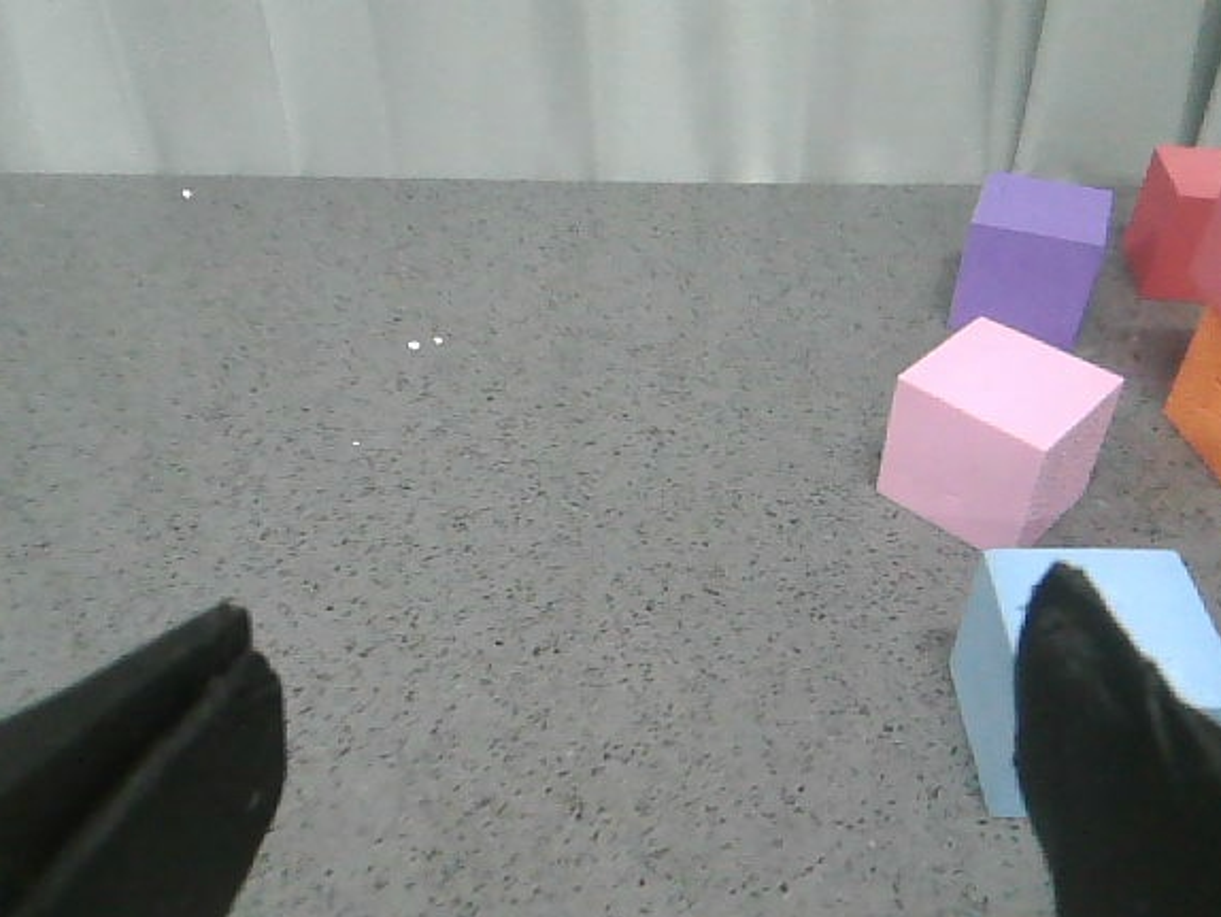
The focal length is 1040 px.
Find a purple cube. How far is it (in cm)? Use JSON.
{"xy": [1041, 232], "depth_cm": 47.9}
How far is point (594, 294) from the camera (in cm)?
54.9
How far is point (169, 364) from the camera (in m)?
0.496
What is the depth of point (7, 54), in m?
0.611
